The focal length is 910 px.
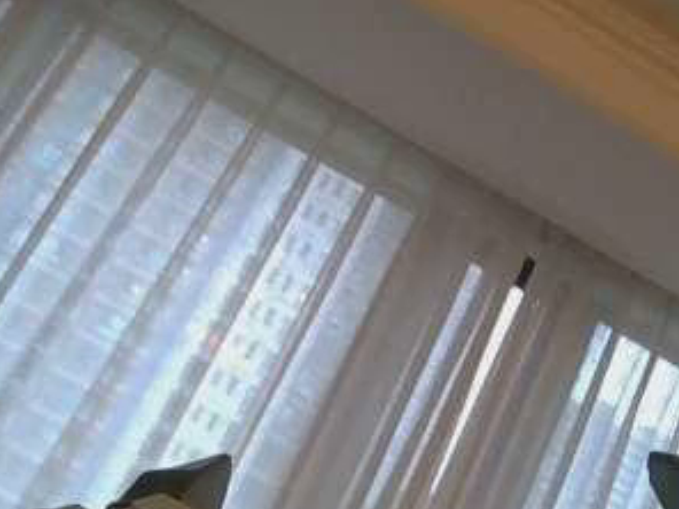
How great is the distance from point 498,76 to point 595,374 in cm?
122.3

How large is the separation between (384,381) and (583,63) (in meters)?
1.15

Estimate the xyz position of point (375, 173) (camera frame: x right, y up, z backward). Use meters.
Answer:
(0.111, 0.256, -2.829)

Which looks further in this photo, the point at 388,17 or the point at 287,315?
the point at 287,315

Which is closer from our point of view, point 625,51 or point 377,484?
point 625,51

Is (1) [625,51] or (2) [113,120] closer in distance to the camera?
(1) [625,51]

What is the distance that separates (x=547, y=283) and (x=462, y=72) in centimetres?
100.7

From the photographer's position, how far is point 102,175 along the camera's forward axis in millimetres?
2631

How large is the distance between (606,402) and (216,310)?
1278 millimetres

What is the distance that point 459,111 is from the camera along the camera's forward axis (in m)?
2.31

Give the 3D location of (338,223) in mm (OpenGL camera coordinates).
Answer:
(-3, 96, -2766)

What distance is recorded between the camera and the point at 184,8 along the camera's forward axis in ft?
9.13

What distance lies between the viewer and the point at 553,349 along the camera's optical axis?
2.86 metres

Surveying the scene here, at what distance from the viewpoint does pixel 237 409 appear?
2.58m

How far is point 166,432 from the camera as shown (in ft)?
8.25

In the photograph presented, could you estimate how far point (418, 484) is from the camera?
8.705ft

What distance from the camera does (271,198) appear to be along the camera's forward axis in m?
2.73

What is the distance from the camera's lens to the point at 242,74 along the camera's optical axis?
279.2 cm

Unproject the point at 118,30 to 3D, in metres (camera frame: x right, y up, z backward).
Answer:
(-0.659, 0.668, -2.735)

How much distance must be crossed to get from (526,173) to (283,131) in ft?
2.56

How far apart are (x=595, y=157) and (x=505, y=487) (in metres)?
1.10
